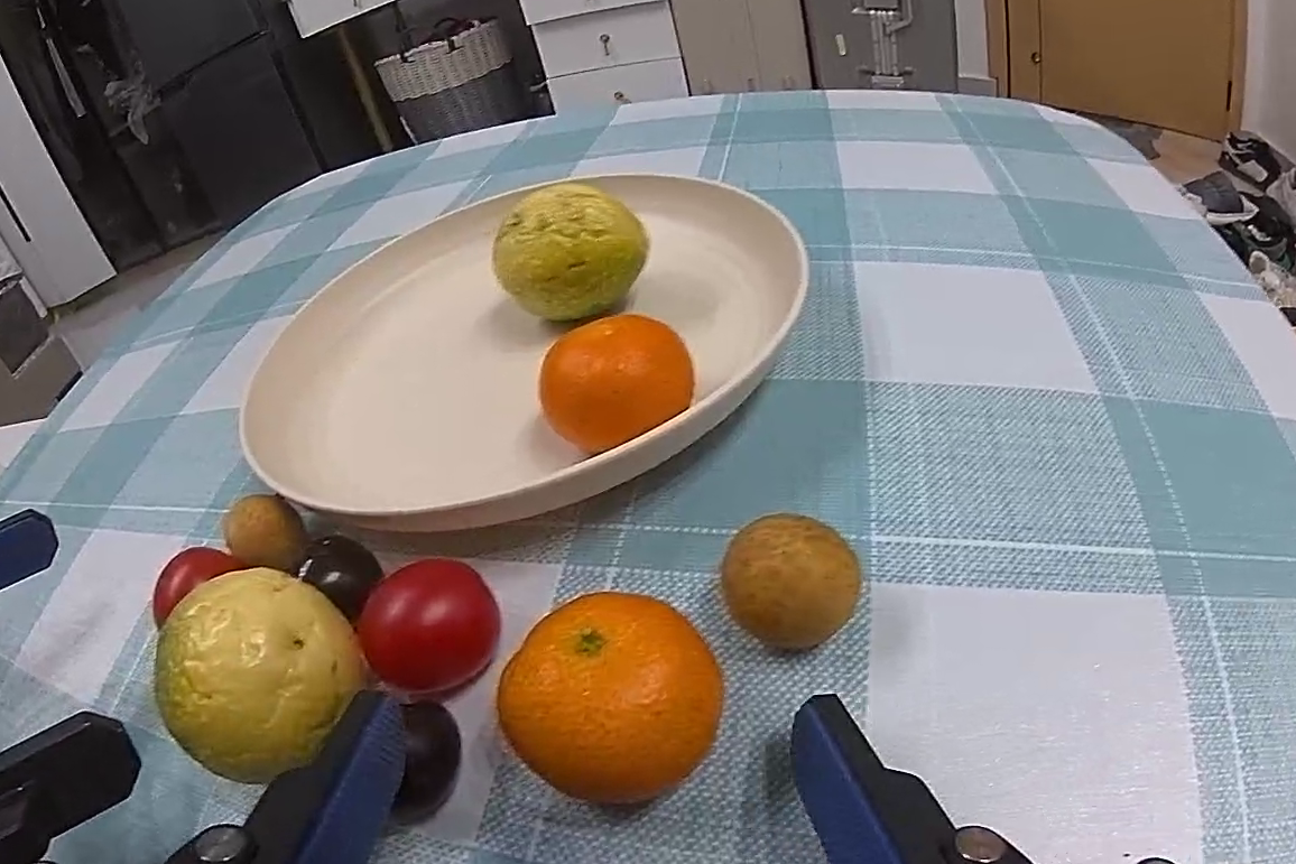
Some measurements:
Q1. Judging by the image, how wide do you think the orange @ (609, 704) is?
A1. I'd estimate 37mm.

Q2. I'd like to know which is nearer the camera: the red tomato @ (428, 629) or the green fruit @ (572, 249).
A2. Closer: the red tomato

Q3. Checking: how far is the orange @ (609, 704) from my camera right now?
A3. Its depth is about 109mm.

